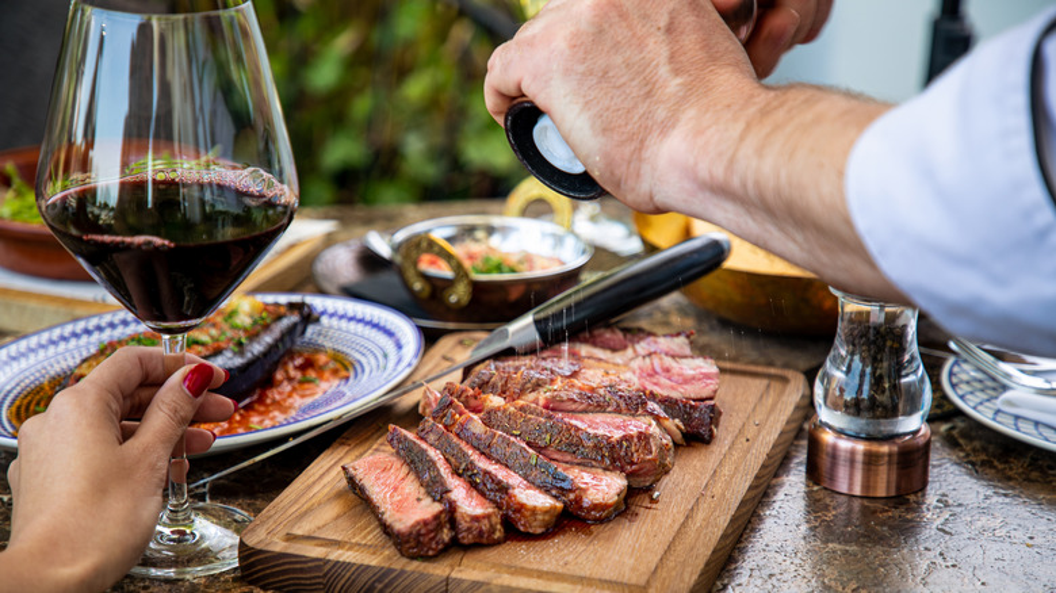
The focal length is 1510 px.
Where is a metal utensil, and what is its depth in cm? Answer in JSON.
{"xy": [559, 318], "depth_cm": 81.9}
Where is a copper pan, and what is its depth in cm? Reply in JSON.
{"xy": [750, 283], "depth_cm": 89.2}
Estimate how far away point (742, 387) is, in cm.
82.8
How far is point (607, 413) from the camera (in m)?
0.75
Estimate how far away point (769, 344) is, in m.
0.93
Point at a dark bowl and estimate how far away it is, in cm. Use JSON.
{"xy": [493, 286], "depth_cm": 91.5}
